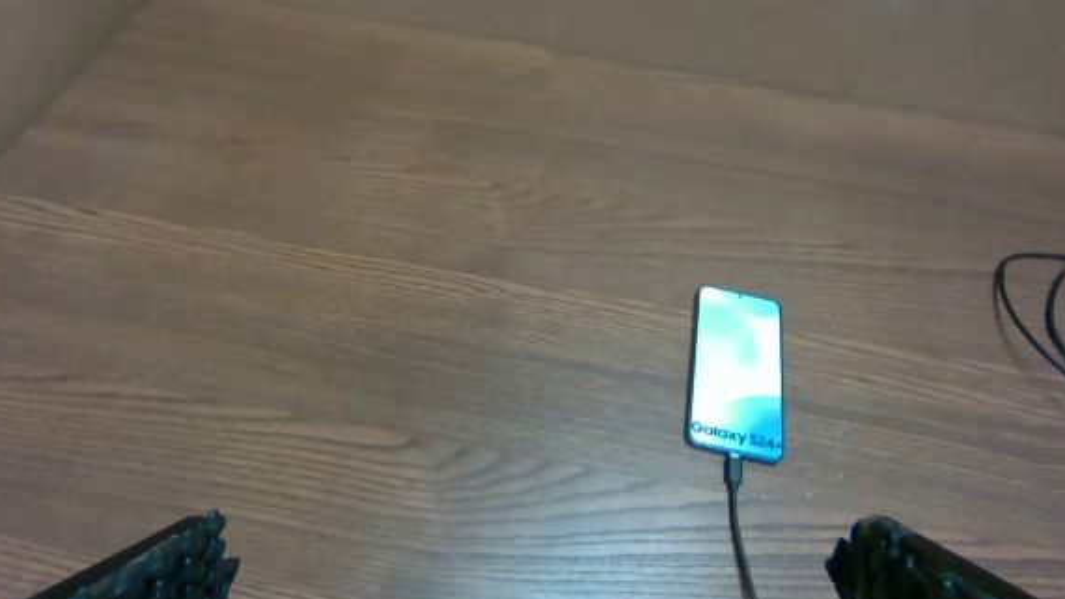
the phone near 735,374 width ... 8 centimetres
